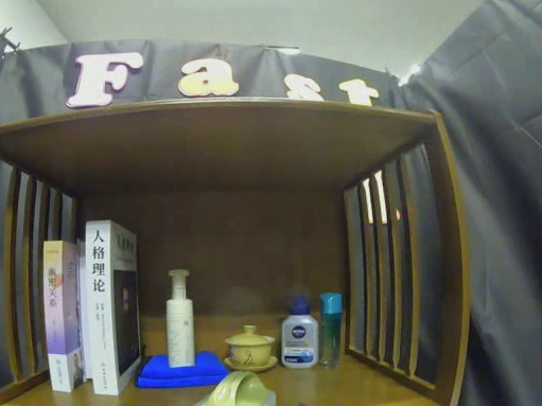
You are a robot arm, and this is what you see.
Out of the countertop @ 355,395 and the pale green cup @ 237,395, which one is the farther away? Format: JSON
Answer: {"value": "countertop"}
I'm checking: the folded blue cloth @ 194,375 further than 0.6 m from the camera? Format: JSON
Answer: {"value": false}
